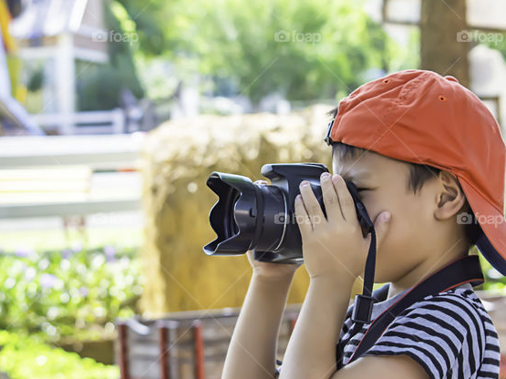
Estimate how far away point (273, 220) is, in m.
1.418
